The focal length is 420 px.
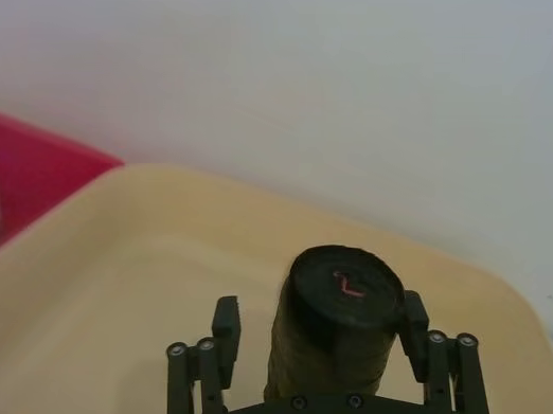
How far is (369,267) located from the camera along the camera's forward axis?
0.161 metres

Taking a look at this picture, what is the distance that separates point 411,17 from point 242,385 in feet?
0.960

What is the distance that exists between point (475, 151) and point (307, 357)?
0.259 meters

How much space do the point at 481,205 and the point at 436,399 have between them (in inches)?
10.74

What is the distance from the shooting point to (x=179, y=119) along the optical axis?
0.408m

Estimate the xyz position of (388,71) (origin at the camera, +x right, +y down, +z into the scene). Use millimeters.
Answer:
(89, -108, 327)

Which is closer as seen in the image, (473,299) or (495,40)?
(495,40)

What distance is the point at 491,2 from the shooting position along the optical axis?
278 millimetres

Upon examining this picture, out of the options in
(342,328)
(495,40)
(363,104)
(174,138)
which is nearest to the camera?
(342,328)

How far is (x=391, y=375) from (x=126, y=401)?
0.194 m

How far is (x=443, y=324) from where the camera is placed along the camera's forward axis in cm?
37.3

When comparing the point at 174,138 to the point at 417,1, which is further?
the point at 174,138

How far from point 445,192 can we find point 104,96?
33.6 centimetres

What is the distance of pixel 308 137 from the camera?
0.378 meters

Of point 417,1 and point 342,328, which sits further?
point 417,1

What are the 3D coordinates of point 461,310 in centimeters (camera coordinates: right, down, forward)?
(16.6, 9.4, 36.3)

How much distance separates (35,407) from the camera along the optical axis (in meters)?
0.259

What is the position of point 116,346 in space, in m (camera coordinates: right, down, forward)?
(-0.116, 0.101, 0.305)

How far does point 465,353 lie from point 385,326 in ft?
0.096

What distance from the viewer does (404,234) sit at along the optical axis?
1.296ft

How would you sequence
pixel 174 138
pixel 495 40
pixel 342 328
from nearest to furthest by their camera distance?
pixel 342 328, pixel 495 40, pixel 174 138

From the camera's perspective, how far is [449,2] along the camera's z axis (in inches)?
11.31

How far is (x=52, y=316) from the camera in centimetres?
29.8
